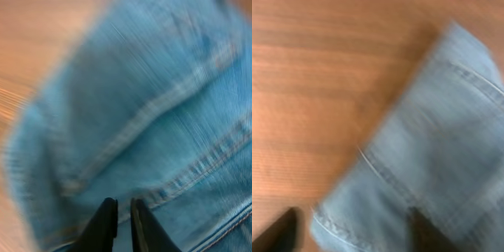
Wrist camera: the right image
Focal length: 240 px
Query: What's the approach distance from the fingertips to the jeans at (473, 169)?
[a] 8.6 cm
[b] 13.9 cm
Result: b
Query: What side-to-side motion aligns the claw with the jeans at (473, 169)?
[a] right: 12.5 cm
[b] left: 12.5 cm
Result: a
